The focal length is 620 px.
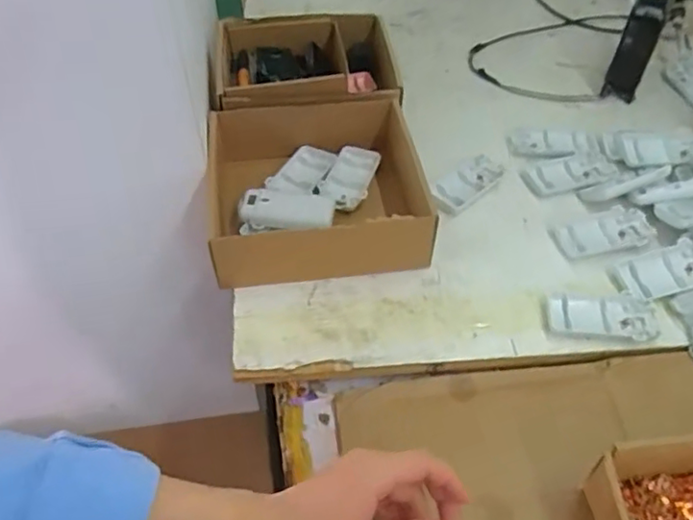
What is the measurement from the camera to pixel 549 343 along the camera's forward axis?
532 millimetres

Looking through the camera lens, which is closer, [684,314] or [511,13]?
[684,314]

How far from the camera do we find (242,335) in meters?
0.53

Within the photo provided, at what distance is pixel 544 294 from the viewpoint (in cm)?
56.2

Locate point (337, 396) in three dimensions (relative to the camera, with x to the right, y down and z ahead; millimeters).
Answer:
(-7, 115, 519)

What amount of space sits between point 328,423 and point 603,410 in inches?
8.83

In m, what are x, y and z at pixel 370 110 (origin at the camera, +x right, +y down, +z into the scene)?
(0.025, -0.159, 0.654)

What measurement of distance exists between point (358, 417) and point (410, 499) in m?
0.10

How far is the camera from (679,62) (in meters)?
0.81

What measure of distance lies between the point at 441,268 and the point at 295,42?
36.0 cm

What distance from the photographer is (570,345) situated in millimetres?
531

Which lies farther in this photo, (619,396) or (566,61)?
(566,61)

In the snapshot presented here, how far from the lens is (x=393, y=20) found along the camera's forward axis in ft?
2.86

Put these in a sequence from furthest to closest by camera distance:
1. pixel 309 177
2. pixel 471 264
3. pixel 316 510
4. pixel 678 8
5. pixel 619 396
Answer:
pixel 678 8 → pixel 309 177 → pixel 471 264 → pixel 619 396 → pixel 316 510

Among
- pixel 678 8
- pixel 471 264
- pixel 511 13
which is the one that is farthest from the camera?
pixel 511 13

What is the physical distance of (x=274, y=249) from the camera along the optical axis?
20.95 inches

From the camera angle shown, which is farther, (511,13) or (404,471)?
(511,13)

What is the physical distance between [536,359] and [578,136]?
0.31 metres

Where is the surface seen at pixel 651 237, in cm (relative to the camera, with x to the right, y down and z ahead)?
(29.7, -2.1, 60.3)

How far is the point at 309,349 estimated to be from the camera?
526mm

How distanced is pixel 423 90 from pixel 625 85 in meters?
0.25

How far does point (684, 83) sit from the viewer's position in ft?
2.57

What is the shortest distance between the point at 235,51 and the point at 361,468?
0.56 metres
